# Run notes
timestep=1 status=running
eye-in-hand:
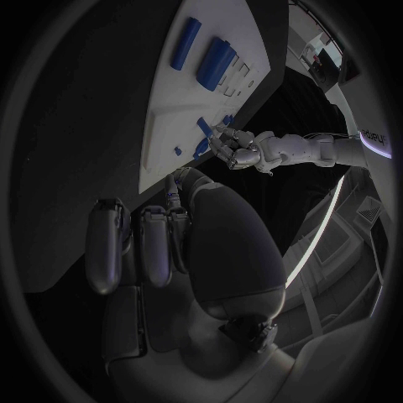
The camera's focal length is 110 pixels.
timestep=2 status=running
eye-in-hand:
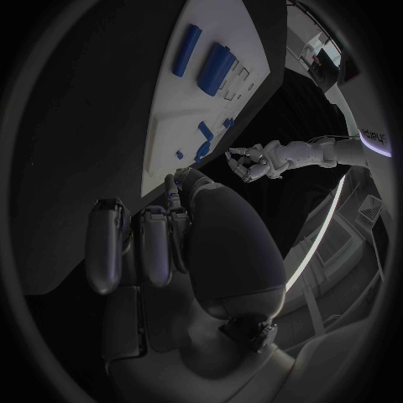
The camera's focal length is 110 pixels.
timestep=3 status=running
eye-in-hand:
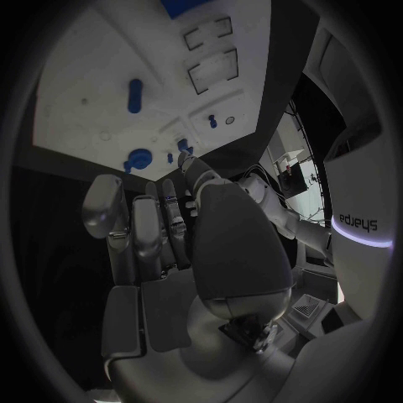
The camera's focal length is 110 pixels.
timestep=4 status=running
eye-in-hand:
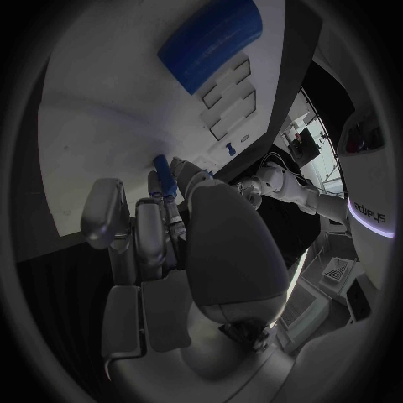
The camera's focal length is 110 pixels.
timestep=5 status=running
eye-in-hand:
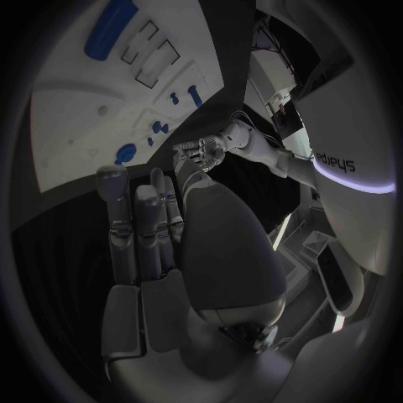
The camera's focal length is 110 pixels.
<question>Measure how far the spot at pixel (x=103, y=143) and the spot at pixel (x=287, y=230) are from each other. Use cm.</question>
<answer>Estimated: 374.0cm.</answer>
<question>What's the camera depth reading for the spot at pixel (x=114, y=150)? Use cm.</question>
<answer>23.1cm.</answer>
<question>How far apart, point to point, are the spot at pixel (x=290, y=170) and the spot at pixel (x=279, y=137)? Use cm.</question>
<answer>Best guess: 126.3cm.</answer>
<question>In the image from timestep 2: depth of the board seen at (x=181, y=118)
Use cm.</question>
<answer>Looks like 16.3cm.</answer>
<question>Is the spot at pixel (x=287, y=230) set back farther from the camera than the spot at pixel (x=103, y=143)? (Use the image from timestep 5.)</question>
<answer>yes</answer>
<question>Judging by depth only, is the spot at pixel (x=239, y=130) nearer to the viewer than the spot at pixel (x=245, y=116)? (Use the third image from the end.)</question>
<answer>no</answer>
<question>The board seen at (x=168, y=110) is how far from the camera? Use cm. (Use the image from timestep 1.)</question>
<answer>Depth: 13.9cm.</answer>
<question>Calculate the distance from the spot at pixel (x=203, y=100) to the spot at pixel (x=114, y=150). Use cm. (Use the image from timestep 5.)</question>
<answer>27.7cm</answer>
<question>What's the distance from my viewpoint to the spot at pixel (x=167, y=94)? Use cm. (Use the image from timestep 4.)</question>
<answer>Roughly 7.7cm from the viewpoint.</answer>
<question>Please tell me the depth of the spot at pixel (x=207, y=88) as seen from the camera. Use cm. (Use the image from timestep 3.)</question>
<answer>About 13.4cm.</answer>
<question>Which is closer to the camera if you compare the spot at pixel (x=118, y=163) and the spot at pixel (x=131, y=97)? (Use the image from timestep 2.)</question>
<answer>The spot at pixel (x=131, y=97), I think.</answer>
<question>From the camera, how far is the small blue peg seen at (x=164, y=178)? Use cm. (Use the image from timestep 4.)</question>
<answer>Approximately 12.4cm.</answer>
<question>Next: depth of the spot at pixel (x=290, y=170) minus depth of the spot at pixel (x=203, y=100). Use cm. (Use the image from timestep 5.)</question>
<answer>It's 12.8cm farther away.</answer>
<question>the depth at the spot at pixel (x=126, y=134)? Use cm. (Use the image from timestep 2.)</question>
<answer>Around 12.1cm.</answer>
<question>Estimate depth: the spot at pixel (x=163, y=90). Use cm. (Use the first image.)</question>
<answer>It's 11.0cm away.</answer>
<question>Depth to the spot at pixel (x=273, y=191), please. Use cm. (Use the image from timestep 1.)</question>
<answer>Looks like 84.8cm.</answer>
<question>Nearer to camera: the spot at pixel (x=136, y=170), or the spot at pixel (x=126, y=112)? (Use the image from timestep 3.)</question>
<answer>Closer: the spot at pixel (x=126, y=112)</answer>
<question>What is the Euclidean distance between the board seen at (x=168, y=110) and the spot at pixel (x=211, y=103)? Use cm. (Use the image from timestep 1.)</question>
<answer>That's roughly 12.4cm.</answer>
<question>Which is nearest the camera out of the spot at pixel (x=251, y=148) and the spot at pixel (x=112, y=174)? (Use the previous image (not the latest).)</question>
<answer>The spot at pixel (x=112, y=174) is nearer.</answer>
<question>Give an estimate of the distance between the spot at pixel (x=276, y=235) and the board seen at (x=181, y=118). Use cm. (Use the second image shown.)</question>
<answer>My estimate is 115.1cm.</answer>
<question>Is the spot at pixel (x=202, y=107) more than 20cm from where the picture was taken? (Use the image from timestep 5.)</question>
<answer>yes</answer>
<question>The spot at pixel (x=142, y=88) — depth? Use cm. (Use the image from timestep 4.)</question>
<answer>Roughly 6.1cm.</answer>
